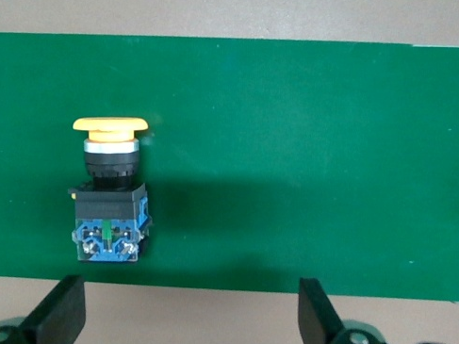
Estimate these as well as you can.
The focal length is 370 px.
Prompt: Mirror this picture across its vertical midline: is the yellow-capped button seen at [106, 129] now left or right of centre?
Response: Right

Prompt: Sliding the camera sideways to centre the yellow-capped button seen at [106, 129], which way should it move, left or right?
Response: Left

